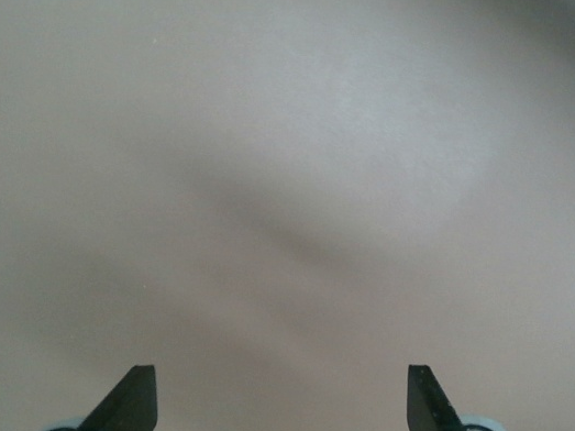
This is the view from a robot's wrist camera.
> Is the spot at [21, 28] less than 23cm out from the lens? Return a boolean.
false
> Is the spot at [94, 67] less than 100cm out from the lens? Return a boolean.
true
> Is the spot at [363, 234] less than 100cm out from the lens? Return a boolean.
true
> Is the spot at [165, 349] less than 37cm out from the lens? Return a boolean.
false
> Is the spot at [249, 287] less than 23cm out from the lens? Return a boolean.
false
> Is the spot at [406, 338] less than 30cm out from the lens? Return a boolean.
false
